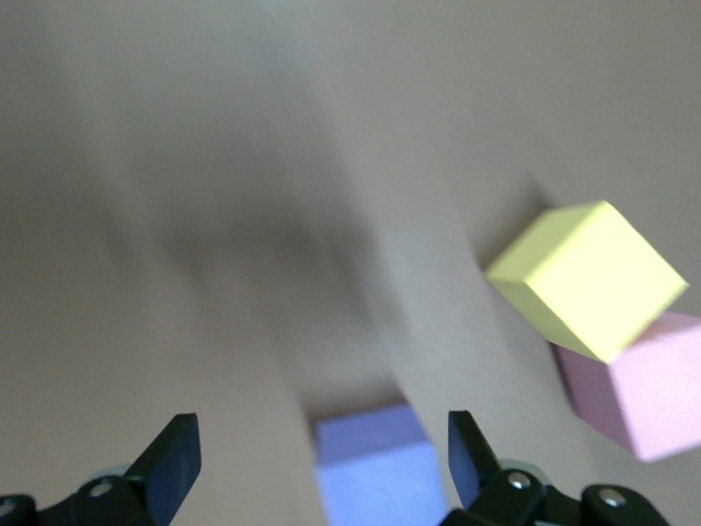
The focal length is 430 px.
sideways offset the yellow foam cube at (589, 284) vs gripper
(Unit: cm) Reply in plain English. Answer: Probably 13 cm to the right.
would 3 cm of forward travel leave the gripper short of the lilac block at (641, 399)
Answer yes or no. Answer: yes
On which side, left or right, of the fingers is the lilac block at (641, 399)? Reply in plain English. Answer: For the lilac block at (641, 399), it's right.
In the eye-in-hand camera, how far vertically is the yellow foam cube at (589, 284) from the gripper's approach line in cm? Reply in plain English. Answer: Around 4 cm up, I think.
